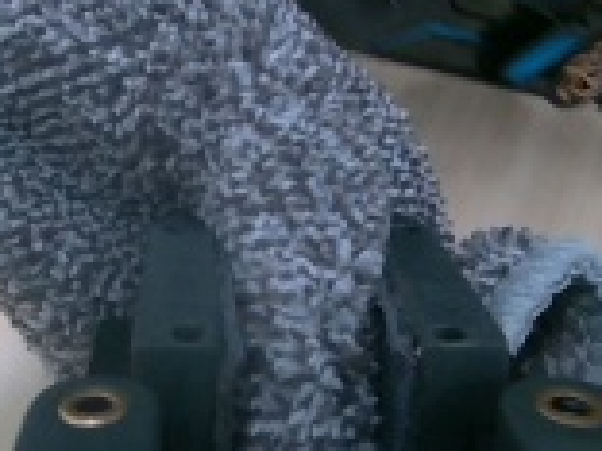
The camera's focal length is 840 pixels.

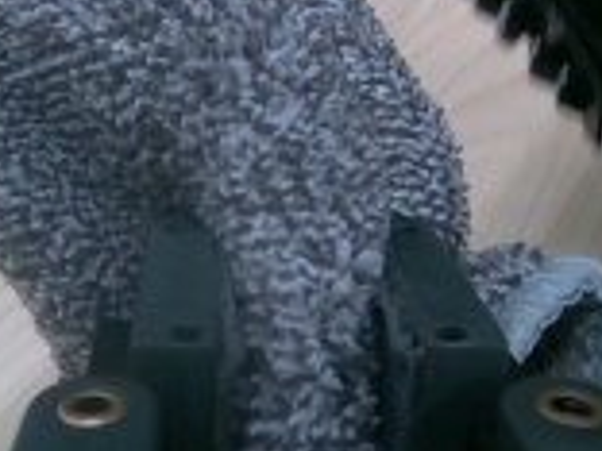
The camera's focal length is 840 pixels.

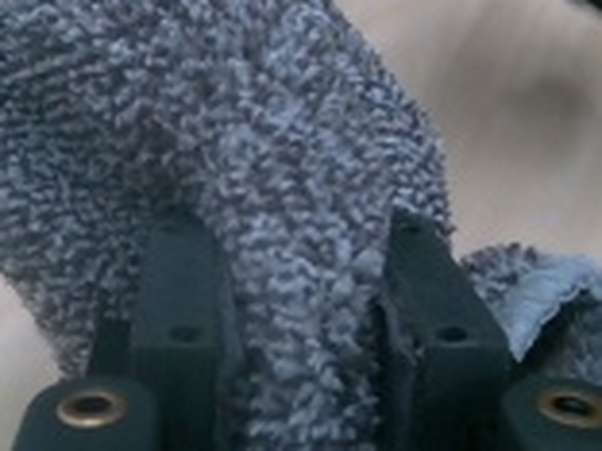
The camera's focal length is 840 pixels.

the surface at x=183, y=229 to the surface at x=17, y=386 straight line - 0.11 m
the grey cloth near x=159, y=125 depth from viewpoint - 0.10 m
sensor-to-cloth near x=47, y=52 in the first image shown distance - 0.09 m
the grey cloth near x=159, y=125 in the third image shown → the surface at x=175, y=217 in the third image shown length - 0.01 m
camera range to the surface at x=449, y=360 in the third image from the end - 0.08 m
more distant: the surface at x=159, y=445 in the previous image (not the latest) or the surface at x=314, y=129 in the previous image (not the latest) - the surface at x=314, y=129 in the previous image (not the latest)
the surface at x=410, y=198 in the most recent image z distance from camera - 0.10 m
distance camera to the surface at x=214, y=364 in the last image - 0.08 m
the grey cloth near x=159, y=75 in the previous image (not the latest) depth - 0.10 m
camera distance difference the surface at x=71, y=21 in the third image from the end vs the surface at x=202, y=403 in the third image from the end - 0.02 m
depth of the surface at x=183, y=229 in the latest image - 0.10 m
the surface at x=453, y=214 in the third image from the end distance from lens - 0.23 m
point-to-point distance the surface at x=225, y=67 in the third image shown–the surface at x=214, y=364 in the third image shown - 0.04 m
